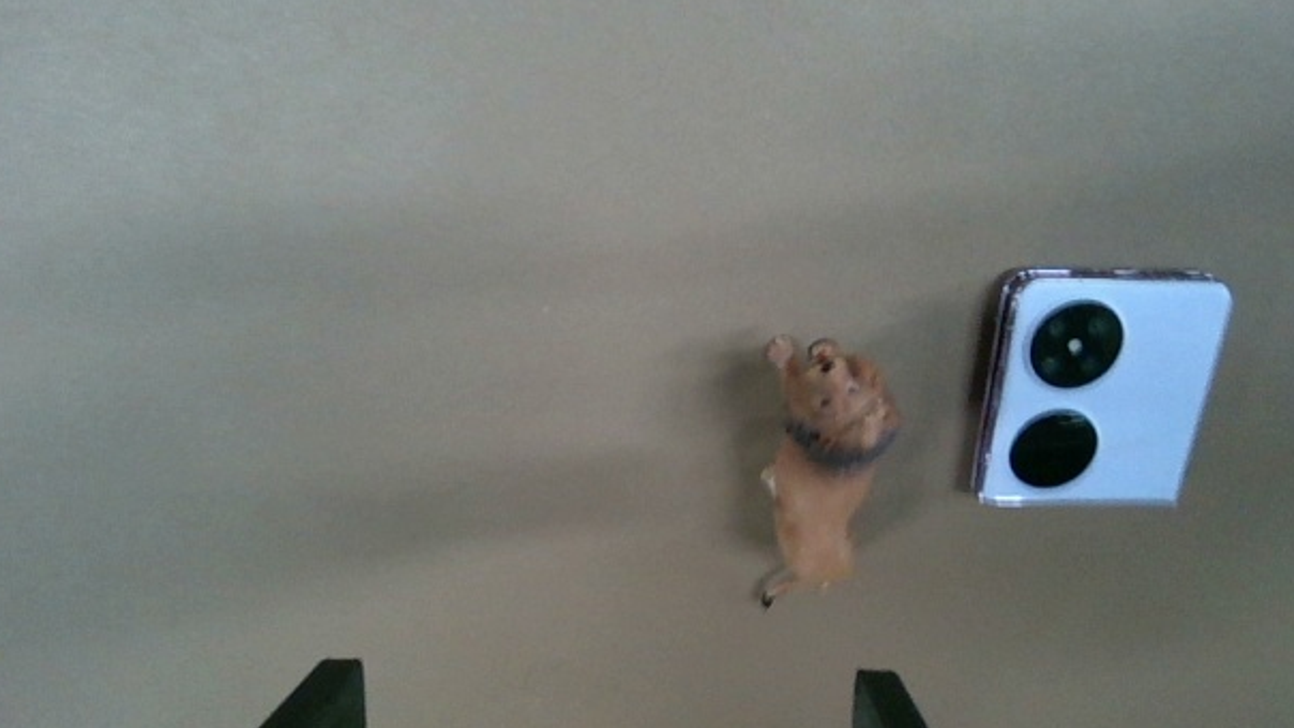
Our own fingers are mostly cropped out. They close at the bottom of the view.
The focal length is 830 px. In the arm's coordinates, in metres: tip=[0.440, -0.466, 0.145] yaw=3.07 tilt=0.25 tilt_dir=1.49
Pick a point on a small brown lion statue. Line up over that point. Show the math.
Small brown lion statue: at (830, 469)
Where the gripper would land: (634, 435)
Gap right in the picture ~ 0.060 m
Gap up in the picture ~ 0.012 m, after correcting for the viewing angle (in raw pixels, the point is below the landing spot)
Picture right, in the arm's axes = (cos(yaw), sin(yaw)) = (cos(3.07), sin(3.07)) = (-0.997, 0.072)
Picture up, in the arm's axes = (-sin(yaw), cos(yaw)) = (-0.072, -0.997)
Move = gap right * picture right + gap up * picture up = 0.060 * (-0.997, 0.072) + 0.012 * (-0.072, -0.997) = (-0.061, -0.008) m
New position = tip + move = (0.440, -0.466) + (-0.061, -0.008) = (0.379, -0.474) m
Distance to move = sqrt((-0.061)**2 + (-0.008)**2) = 0.062 m
Lined up before the move (within 0.02 m)? 0.062 >= 0.02, so no
